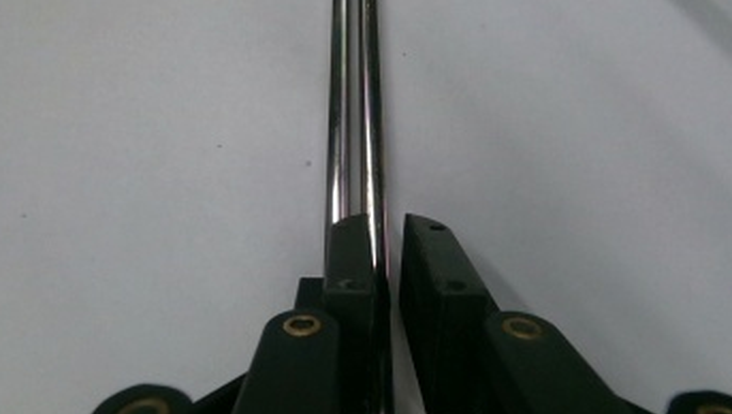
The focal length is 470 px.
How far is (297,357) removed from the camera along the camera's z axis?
0.199 feet

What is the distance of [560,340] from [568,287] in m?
0.053

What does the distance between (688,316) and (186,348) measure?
4.72 inches

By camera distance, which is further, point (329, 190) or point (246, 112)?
point (246, 112)

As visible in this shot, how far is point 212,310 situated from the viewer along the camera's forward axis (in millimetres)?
111

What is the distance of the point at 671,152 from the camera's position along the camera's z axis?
0.408 ft

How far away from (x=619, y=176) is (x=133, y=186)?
126 mm

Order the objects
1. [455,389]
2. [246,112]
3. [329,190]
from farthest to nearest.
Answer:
[246,112], [329,190], [455,389]

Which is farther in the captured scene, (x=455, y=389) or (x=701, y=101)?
(x=701, y=101)

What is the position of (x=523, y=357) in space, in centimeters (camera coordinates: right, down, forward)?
(2.1, 2.0, 6.3)

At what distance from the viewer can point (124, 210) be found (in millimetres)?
117

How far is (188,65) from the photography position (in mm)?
129

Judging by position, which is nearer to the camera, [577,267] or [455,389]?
[455,389]

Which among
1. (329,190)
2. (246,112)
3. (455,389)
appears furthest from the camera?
(246,112)

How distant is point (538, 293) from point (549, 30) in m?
0.073

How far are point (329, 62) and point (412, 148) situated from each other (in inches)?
1.24

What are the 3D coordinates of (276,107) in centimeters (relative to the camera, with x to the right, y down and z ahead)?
(-2.5, -2.7, 12.6)

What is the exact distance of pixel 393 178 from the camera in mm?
108

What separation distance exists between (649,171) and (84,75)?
15.5 cm

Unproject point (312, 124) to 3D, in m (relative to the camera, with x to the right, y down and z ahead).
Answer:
(-0.014, -0.021, 0.119)

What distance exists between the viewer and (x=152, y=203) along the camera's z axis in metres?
0.118

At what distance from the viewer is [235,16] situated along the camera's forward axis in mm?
133

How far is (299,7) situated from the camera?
134 millimetres
